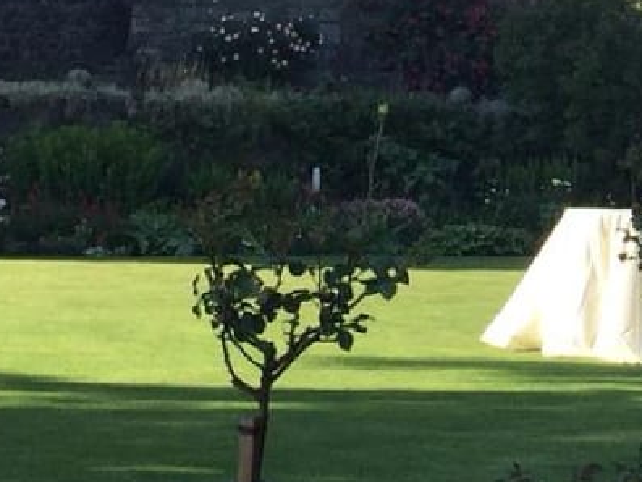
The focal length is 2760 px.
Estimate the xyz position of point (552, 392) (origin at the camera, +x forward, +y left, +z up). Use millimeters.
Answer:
(11831, -983, -650)

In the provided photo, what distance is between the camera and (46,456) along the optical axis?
939 centimetres

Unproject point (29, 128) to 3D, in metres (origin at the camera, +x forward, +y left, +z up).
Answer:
(24.08, 2.44, 0.96)

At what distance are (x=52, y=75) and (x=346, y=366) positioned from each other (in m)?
16.3

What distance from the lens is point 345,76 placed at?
27.8 meters

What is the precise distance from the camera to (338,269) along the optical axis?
595 centimetres

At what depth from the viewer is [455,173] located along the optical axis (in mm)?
25034

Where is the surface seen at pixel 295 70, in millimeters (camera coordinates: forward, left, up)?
(27580, 248, 1685)

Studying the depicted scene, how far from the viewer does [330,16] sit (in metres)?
27.8

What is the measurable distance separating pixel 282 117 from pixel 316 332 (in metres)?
18.9

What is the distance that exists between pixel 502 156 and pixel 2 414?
1499cm

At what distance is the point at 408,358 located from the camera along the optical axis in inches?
520

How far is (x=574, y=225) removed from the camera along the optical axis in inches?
539

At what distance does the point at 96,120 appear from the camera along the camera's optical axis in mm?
24329

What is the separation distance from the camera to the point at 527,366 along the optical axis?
13019mm

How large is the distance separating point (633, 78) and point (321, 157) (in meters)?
2.86
